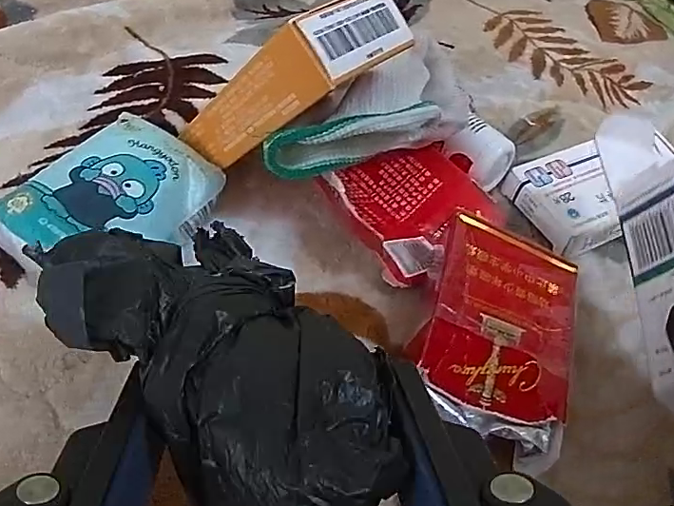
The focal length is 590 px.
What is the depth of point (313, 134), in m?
0.193
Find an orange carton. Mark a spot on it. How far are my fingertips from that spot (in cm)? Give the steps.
Where the fingertips would meet: at (275, 378), depth ≈ 13.1 cm
Orange carton: at (328, 45), depth ≈ 16.5 cm
Ahead = object depth − fingertip depth = 16.5 − 13.1 = 3.4 cm
Right of the fingertips ≈ 1.5 cm
Down from the fingertips ≈ -8.8 cm
Total distance = √(ahead² + right² + down²) = √(3.4² + 1.5² + (-8.8)²) = 9.6 cm
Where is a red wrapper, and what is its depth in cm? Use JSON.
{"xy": [397, 199], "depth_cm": 22.8}
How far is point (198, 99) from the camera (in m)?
0.276
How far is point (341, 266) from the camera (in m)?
0.218
